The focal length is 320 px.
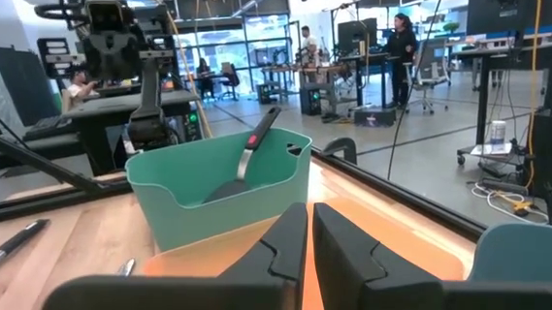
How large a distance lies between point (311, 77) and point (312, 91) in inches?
9.46

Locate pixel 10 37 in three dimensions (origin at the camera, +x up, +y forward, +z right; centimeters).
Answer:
(157.4, 429.2, -354.8)

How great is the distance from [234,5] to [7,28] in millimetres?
3135

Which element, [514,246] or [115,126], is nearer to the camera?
[514,246]

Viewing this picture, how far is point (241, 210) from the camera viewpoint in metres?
0.44

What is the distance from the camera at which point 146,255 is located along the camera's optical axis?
453 millimetres

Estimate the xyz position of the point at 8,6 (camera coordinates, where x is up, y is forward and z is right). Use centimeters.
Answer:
(196.3, 425.2, -352.7)

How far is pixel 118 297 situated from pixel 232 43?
18.619ft

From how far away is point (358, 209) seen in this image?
38.7 centimetres

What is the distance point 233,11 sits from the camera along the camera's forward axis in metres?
5.25

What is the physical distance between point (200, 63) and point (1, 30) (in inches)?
101.56

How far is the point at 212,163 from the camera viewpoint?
0.59 m

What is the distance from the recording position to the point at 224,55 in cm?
536.5

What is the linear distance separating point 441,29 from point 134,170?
5.43m

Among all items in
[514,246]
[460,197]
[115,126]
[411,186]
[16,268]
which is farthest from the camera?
[411,186]

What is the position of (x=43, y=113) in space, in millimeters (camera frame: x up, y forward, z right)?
(544, 4213, -3077)

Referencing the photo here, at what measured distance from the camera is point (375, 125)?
4013 millimetres

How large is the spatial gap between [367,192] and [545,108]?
2.15 metres

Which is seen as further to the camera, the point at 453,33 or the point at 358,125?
the point at 453,33

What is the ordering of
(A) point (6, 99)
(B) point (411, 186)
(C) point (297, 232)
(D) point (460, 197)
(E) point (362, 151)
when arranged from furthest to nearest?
(A) point (6, 99) → (E) point (362, 151) → (B) point (411, 186) → (D) point (460, 197) → (C) point (297, 232)

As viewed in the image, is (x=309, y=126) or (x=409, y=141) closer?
(x=409, y=141)

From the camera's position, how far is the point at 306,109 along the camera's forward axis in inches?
200.92

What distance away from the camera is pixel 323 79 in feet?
15.84
